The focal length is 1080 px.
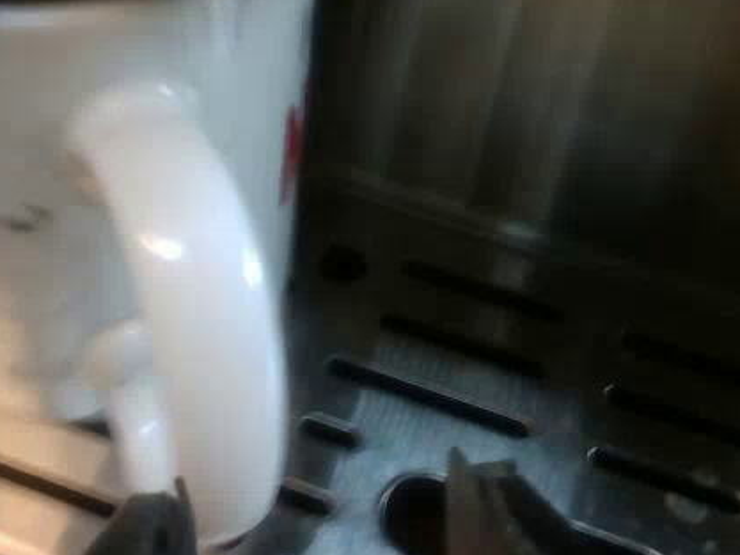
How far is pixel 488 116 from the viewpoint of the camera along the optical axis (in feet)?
0.760

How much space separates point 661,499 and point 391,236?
0.262ft

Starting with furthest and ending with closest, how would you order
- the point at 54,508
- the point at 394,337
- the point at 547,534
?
the point at 394,337
the point at 54,508
the point at 547,534

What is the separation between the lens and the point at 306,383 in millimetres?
218

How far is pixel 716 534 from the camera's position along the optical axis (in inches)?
8.21

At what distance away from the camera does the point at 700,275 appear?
0.802 feet

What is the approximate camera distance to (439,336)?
0.230 m

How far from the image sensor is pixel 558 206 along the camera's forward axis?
24.4cm

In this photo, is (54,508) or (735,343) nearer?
(54,508)

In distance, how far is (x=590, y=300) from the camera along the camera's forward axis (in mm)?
241

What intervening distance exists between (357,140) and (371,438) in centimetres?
7.2

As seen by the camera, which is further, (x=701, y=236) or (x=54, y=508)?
(x=701, y=236)

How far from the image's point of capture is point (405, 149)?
0.245 m

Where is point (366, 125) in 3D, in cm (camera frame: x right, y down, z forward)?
(-0.1, -3.4, 24.2)

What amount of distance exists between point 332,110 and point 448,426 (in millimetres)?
75

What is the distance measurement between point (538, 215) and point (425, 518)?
0.079 metres

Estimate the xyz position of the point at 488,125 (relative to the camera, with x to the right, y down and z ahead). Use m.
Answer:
(0.025, -0.032, 0.233)

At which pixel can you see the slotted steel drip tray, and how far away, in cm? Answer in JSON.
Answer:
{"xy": [526, 390], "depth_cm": 22.4}
